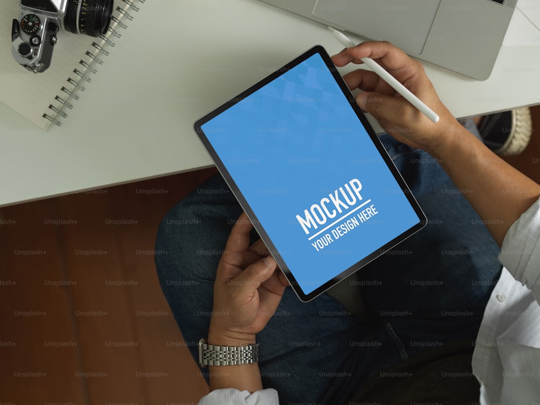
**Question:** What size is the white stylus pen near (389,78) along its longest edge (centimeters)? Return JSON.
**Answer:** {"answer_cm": 16.3}

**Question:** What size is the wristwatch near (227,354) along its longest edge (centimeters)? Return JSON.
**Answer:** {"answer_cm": 7.5}

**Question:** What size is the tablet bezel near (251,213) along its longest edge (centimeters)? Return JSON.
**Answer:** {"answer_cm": 24.5}

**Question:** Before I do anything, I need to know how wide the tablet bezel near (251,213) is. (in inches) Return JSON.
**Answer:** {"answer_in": 6.9}

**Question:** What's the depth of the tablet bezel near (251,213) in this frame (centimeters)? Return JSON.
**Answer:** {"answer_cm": 71.1}

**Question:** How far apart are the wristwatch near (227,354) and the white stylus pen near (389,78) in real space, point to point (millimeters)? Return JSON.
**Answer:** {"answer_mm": 389}

